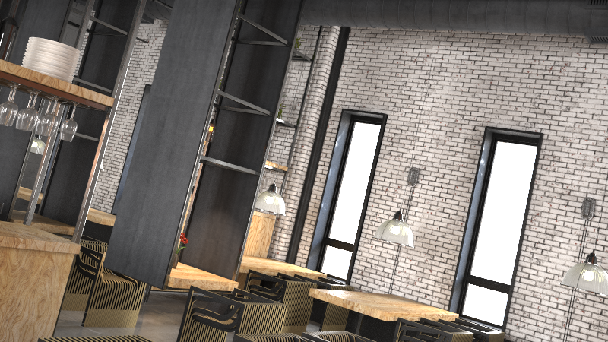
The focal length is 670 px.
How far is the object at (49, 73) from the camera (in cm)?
449.0
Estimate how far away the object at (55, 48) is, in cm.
450.8
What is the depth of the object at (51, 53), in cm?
450.6
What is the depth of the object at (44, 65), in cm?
449.7
